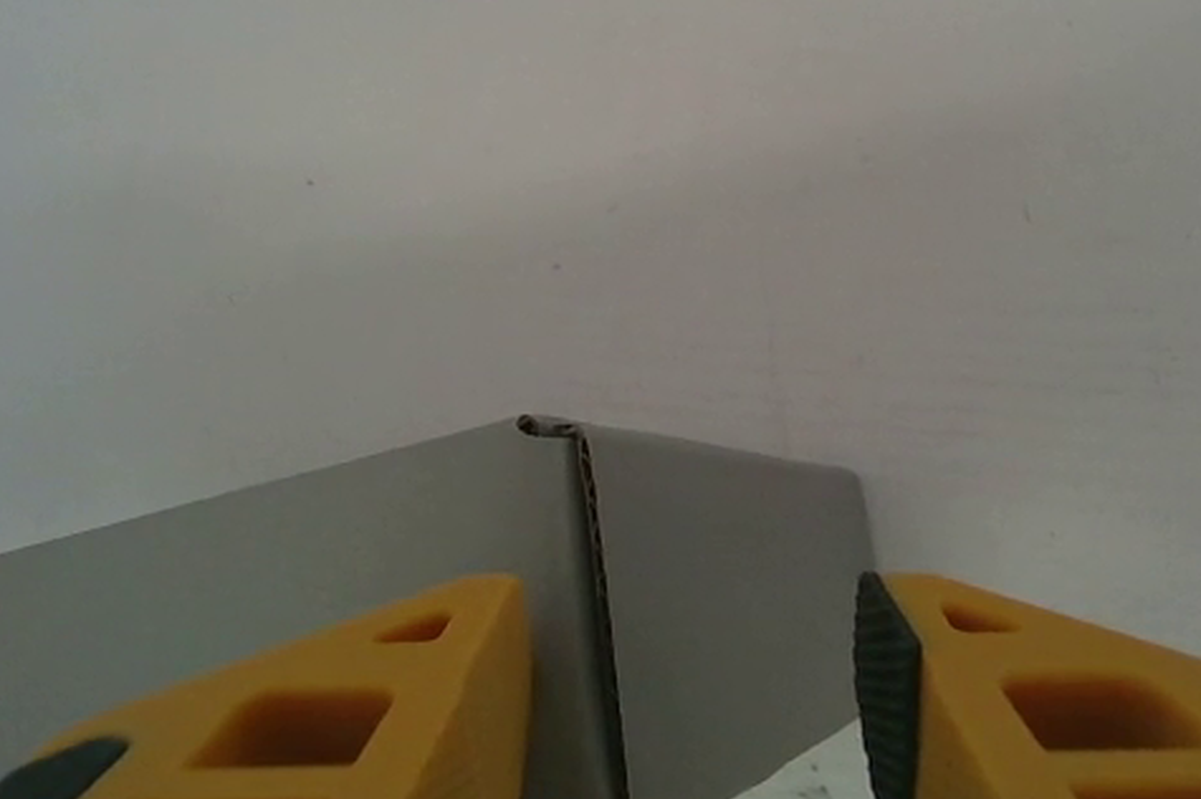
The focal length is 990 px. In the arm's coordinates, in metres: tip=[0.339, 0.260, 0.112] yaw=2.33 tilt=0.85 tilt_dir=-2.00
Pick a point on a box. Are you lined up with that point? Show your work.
Box: at (686, 570)
Spot straight below the gripper: (925, 604)
Gap right in the picture ≈ -0.013 m
Gap up in the picture ≈ 0.005 m
Picture right, in the arm's axes = (cos(yaw), sin(yaw)) = (cos(2.33), sin(2.33)) = (-0.688, 0.725)
Picture up, in the arm's axes = (-sin(yaw), cos(yaw)) = (-0.725, -0.688)
Move = gap right * picture right + gap up * picture up = -0.013 * (-0.688, 0.725) + 0.005 * (-0.725, -0.688) = (0.005, -0.013) m
Goal = tip + move = (0.339, 0.260) + (0.005, -0.013) = (0.344, 0.247) m
Length of the move = sqrt(0.005^2 + (-0.013)^2) = 0.014 m
Lined up (within 0.02 m)? 0.014 < 0.02, so yes
